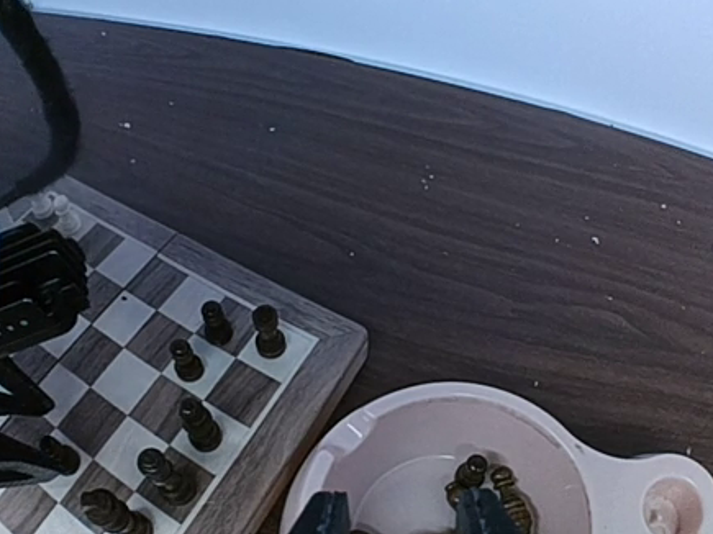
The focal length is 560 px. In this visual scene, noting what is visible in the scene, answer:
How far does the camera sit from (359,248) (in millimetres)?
383

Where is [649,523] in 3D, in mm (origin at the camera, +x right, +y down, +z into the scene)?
(135, 125, 219)

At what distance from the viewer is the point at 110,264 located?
1.102 ft

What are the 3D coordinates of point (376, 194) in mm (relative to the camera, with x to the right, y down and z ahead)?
(15, -55, 418)

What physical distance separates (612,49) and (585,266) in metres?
0.233

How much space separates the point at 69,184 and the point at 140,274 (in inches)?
4.60

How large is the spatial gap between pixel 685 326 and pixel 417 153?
0.252 metres

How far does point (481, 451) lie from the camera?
27.7 centimetres

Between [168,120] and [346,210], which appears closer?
[346,210]

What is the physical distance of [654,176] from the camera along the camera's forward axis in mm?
442

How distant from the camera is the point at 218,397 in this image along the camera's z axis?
0.933 feet

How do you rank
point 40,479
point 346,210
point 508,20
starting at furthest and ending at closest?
point 508,20
point 346,210
point 40,479

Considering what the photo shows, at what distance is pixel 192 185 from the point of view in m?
0.420

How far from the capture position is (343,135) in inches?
18.23

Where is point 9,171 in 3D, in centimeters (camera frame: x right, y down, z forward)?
(-31.5, -7.9, 43.0)

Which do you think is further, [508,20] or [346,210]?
[508,20]

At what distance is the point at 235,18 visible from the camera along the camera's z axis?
1.923 ft

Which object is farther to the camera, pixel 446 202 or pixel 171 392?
pixel 446 202

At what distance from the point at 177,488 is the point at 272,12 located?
504 mm

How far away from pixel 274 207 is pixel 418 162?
12.3 cm

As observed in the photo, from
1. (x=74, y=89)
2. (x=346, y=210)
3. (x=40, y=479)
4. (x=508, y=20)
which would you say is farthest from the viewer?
(x=74, y=89)

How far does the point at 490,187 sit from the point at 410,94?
141 mm

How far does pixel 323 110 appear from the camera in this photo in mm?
486
